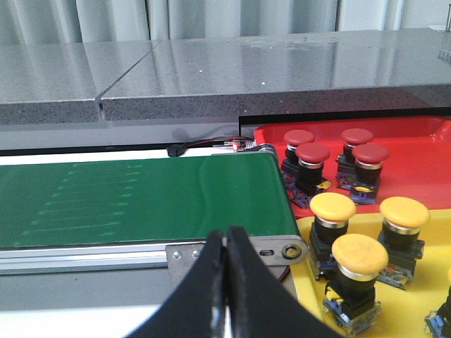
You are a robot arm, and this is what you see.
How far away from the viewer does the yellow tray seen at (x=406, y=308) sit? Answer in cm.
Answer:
About 29.5 cm.
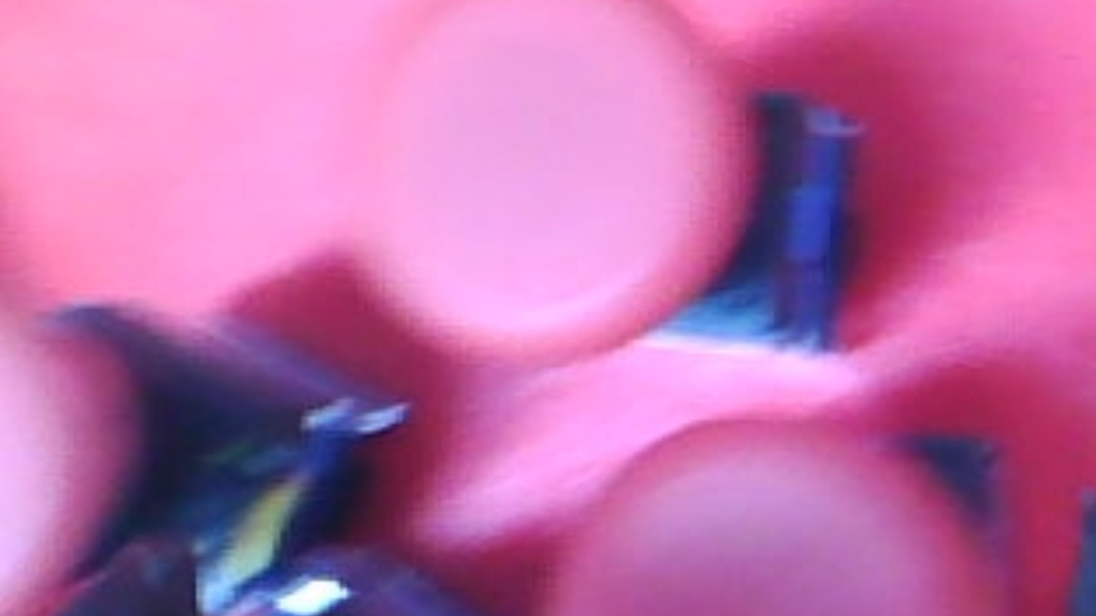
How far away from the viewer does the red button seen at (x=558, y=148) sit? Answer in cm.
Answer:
About 15.3 cm.
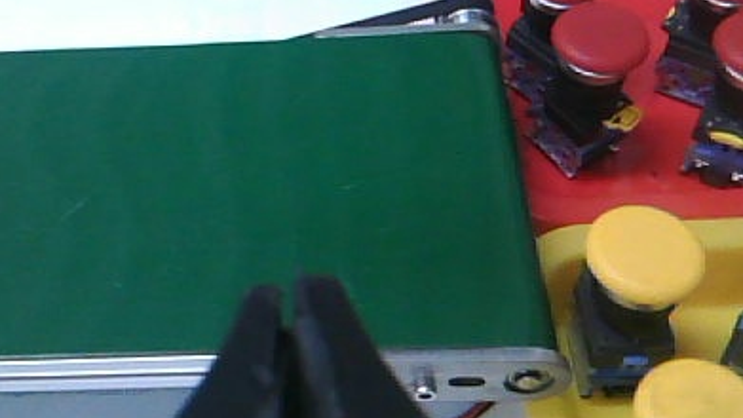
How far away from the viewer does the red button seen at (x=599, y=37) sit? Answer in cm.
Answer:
About 38.0 cm.
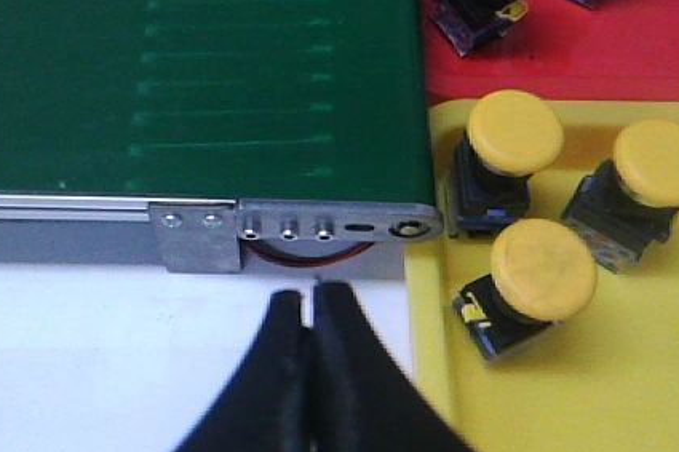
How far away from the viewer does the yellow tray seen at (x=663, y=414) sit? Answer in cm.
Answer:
About 33.1 cm.
